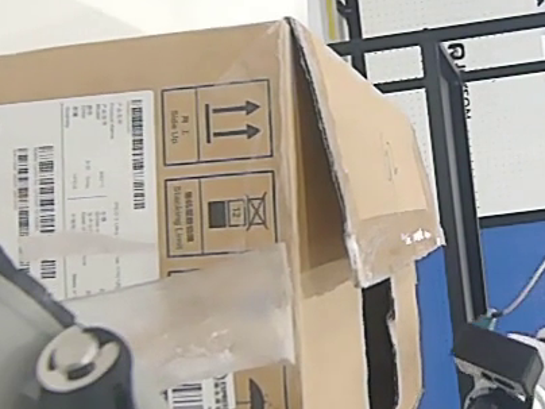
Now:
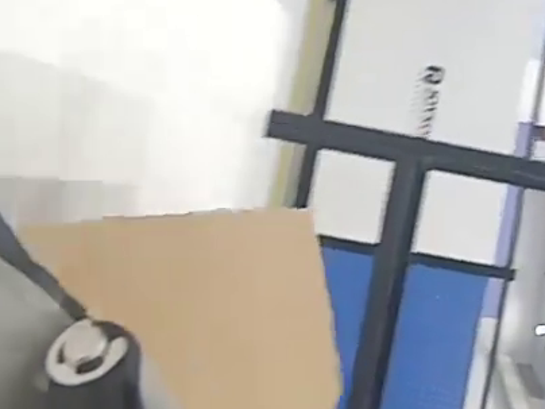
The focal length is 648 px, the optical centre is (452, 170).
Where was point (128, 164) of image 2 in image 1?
[220, 9]
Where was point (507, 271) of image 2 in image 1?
out of view
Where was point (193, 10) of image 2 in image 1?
out of view
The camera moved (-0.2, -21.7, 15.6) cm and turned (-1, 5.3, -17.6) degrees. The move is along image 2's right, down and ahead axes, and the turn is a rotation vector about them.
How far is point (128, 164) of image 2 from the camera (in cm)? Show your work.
Match in image 1: (220, 9)
Lens distortion: small
Without the rotation = (220, 9) rotated by (1, -5.3, 17.6) degrees = (214, -83)
Parallax in y = -83 - 164 = -247 px
Pixels from centre = -83 - 170 = -253 px
Depth = (focal length * move down - pixels from centre * move ahead) / parallax = (648 * (-21.7) - (-253) * 15.6) / (-247) = (-14061.6 - (-3946.8)) / (-247) = -10114.8 / (-247) = 41.0 cm
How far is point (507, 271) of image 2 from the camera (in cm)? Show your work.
Match in image 1: out of view, so can't triangulate
Depth ~ 312.4 cm
